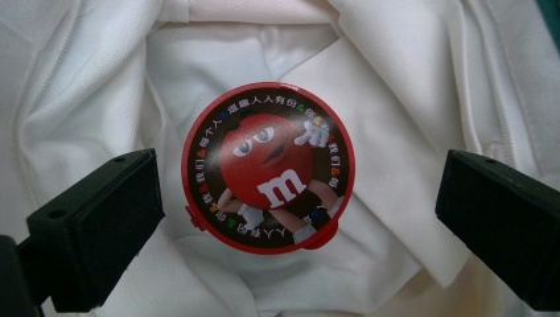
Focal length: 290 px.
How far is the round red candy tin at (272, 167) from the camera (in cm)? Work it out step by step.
Real span ≈ 6.3 cm
Endpoints: (181, 167), (354, 167)
Span in the image = 354 - 181 = 173 px
Distance = focal length * real span / span in the image = 290 * 6.3 / 173 = 10.6 cm
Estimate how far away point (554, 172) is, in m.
0.110
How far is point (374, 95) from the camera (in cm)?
18.4
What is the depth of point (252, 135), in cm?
10.6
